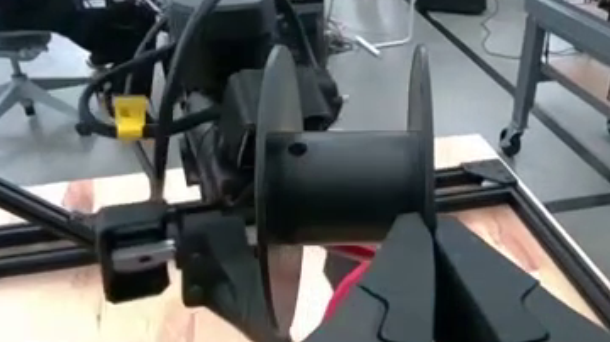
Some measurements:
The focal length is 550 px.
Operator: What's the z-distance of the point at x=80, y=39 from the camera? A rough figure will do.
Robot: Approx. 7 feet
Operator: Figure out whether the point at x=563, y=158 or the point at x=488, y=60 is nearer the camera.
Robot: The point at x=563, y=158
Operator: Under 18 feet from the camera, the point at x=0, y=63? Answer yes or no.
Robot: Yes
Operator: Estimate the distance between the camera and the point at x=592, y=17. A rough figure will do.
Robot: Approx. 5 feet
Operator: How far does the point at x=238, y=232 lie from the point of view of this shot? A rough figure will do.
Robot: Approx. 1 foot
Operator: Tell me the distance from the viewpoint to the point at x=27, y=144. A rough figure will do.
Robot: Approx. 8 feet
